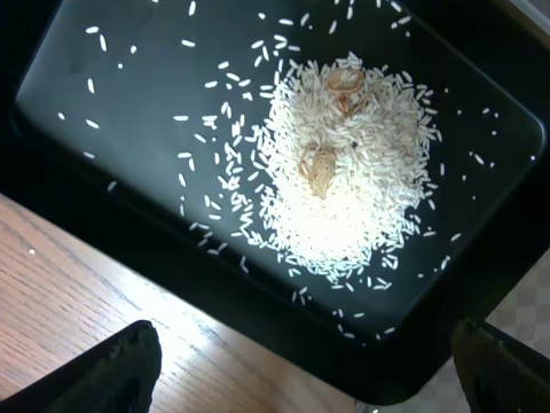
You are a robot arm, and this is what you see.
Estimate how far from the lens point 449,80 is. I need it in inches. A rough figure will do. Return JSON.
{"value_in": 7}

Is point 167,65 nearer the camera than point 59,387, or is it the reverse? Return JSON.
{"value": "point 59,387"}

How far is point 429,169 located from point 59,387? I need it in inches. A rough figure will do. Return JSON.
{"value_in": 7}

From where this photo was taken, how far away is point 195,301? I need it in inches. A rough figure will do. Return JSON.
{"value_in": 7}

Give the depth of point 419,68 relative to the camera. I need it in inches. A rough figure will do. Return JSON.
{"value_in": 7}

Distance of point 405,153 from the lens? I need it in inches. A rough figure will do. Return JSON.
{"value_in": 8}

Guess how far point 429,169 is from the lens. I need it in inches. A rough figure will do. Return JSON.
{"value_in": 8}

